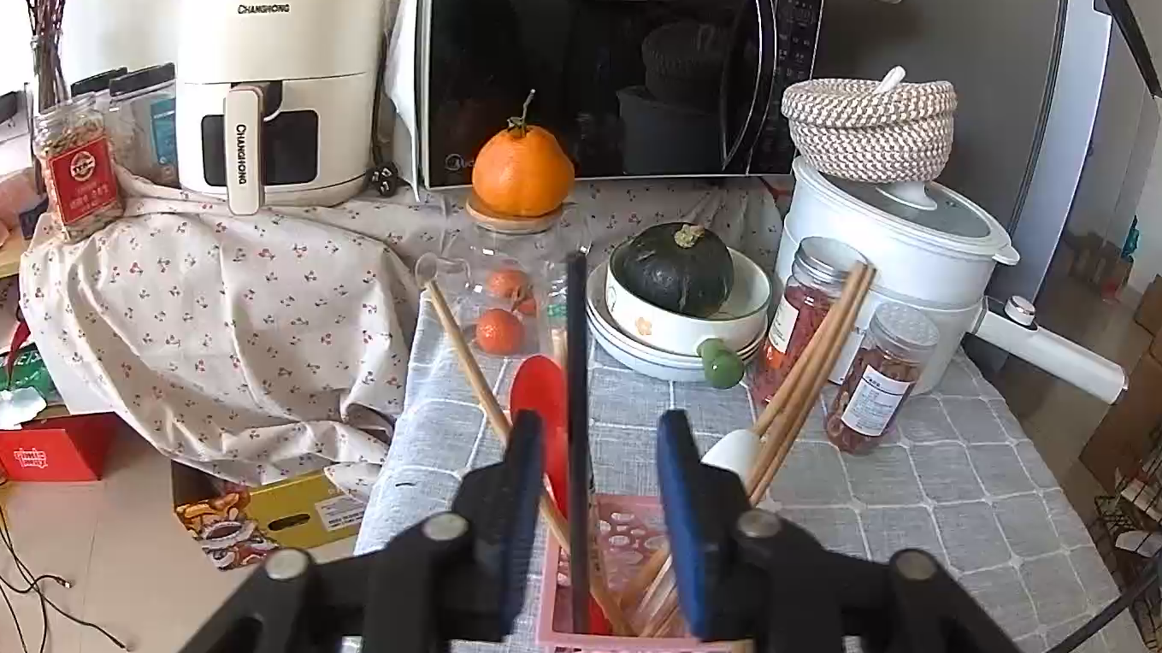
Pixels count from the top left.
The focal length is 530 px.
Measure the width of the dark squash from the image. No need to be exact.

0.10 m

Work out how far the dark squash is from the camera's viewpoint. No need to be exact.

0.43 m

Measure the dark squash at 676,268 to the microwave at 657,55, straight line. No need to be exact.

0.23 m

